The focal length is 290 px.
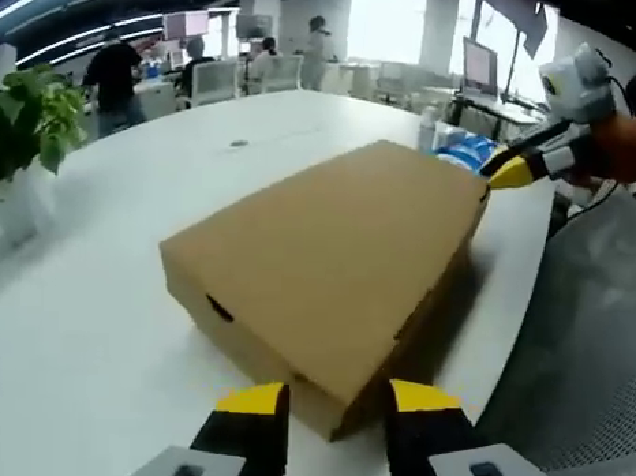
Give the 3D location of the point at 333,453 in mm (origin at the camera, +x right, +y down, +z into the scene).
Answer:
(8, 140, 149)

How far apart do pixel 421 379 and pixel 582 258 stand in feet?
0.87

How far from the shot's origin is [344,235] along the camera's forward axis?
193mm

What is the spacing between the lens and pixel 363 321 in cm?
14.1

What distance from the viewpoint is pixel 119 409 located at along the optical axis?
0.506ft

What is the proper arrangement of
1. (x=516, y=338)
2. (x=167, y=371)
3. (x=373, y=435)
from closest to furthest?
(x=373, y=435) → (x=167, y=371) → (x=516, y=338)

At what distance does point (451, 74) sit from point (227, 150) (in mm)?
4637

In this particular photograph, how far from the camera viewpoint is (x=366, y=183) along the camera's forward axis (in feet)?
0.83

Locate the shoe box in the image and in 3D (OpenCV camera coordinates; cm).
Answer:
[325, 266], at (0.4, 1.7, 16.9)

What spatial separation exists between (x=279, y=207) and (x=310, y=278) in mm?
73

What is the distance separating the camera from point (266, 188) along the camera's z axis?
0.768 ft

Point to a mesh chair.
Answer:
(608,368)

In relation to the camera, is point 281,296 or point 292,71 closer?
point 281,296

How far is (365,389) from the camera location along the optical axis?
11.7 cm

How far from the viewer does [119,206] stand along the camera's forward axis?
0.39 meters

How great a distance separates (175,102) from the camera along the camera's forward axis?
2570 mm

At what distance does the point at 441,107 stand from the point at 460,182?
2.47 meters

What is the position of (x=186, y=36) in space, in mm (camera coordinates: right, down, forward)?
(-1548, -2331, 2445)

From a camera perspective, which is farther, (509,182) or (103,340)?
(509,182)
